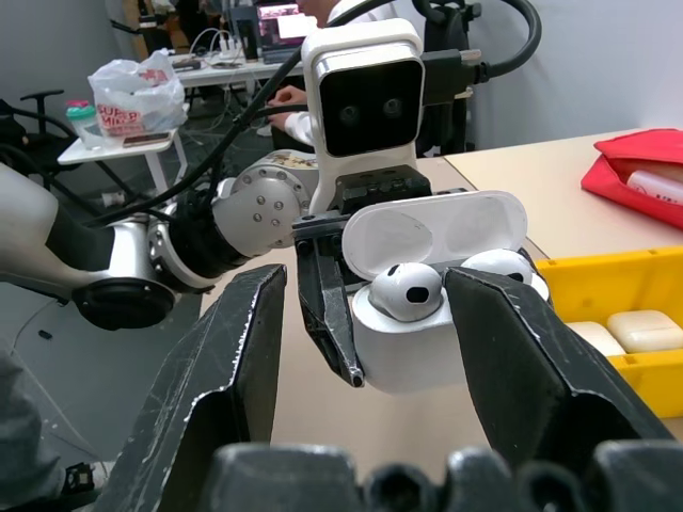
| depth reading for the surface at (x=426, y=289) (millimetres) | 109 |
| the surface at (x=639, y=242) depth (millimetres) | 509 |
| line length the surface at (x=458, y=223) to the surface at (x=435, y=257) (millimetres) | 13 |
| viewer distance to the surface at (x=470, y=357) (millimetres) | 89 |
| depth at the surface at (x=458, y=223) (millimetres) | 123 |
